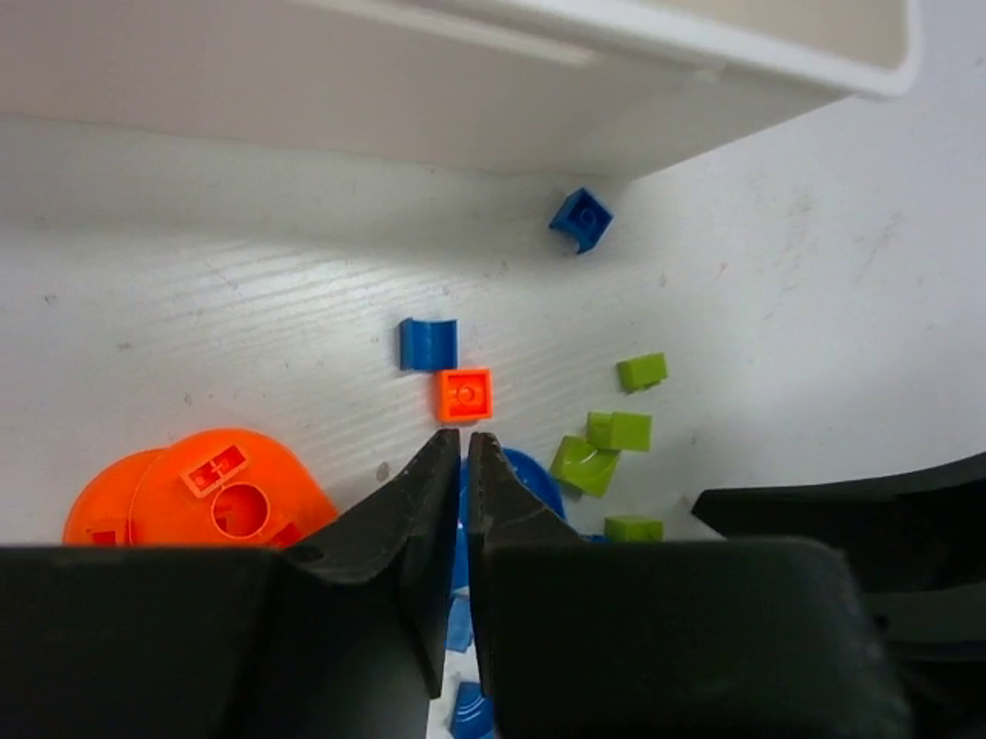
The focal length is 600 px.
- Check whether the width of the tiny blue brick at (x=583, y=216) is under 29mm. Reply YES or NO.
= YES
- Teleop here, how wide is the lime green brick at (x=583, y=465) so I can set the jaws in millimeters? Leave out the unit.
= 20
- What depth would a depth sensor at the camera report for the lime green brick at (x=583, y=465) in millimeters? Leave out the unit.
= 204
